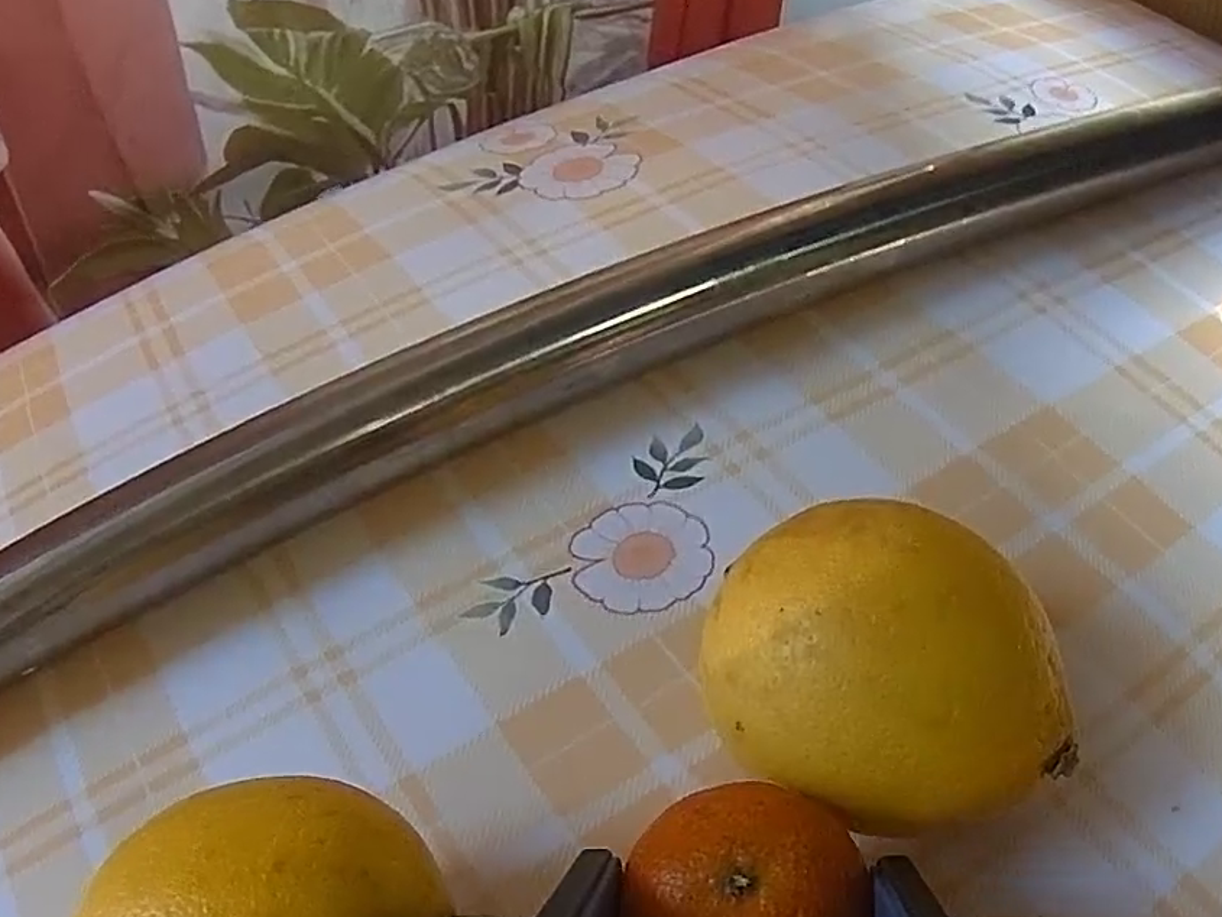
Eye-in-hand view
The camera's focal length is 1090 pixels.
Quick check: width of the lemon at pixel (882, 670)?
5.5 centimeters

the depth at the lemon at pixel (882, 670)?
15.8 centimeters

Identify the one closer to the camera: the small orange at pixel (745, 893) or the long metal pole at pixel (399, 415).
the small orange

